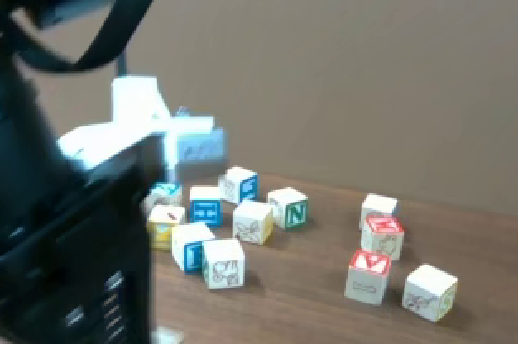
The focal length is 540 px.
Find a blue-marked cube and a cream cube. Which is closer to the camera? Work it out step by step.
Blue-marked cube: pixel (194, 234), depth ≈ 46.5 cm
Cream cube: pixel (429, 296), depth ≈ 41.5 cm
Compare the depths: 41.5 < 46.5
Closer to the camera: cream cube
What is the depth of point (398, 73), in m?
0.568
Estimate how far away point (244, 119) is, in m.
0.648
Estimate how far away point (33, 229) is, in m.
0.175
